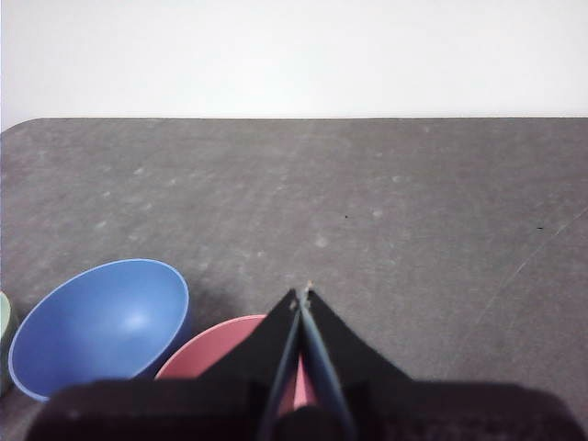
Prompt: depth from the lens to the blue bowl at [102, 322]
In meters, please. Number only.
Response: 0.42

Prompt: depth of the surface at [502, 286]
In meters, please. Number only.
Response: 0.43

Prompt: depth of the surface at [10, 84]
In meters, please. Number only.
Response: 0.91

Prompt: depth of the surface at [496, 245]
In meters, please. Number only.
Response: 0.47

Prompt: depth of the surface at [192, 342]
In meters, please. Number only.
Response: 0.33

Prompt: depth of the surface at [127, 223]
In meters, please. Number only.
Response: 0.59

